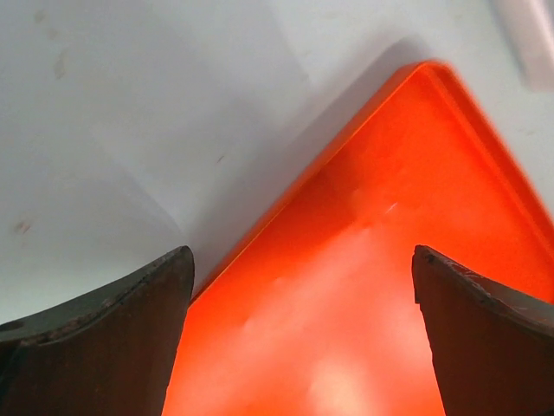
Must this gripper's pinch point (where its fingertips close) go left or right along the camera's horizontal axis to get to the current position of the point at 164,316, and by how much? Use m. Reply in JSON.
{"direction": "left", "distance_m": 0.046}

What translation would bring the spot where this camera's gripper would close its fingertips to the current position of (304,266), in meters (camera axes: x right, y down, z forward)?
(0.002, 0.009, 0.024)

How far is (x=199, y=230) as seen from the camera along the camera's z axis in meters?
0.156

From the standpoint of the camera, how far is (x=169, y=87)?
0.141 meters

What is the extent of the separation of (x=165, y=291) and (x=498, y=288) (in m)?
0.098

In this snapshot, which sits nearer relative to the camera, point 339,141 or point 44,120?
point 44,120

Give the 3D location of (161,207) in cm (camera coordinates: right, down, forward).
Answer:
(-4.5, 0.0, 15.0)

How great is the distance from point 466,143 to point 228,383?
0.552 ft

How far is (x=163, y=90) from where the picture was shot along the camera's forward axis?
0.140 meters

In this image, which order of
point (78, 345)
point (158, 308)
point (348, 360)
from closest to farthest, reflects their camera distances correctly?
point (78, 345) < point (158, 308) < point (348, 360)

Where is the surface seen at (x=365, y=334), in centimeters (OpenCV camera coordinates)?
(4.8, 6.7, 19.5)

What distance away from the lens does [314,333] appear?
0.615ft

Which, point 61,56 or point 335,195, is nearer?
point 61,56

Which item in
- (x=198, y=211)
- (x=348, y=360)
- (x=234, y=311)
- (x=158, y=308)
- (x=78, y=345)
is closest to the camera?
(x=78, y=345)

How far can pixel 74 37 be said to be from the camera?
0.130 m

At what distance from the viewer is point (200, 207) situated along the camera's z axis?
6.06 inches

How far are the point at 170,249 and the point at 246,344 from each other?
0.062 meters

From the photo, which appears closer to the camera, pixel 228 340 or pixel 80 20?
pixel 80 20

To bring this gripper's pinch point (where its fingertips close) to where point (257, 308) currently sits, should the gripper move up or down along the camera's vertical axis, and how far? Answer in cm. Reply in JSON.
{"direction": "down", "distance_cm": 2.9}

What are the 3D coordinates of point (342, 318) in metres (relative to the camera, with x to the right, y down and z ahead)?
(0.034, 0.057, 0.188)

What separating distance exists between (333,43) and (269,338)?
13.8cm

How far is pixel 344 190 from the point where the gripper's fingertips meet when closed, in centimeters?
3.8

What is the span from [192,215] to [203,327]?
0.178 feet

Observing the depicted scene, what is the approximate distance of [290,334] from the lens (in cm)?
18.4

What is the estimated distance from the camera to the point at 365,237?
0.178m

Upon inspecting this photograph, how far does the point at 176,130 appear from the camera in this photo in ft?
0.475

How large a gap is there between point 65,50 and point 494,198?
0.680 ft
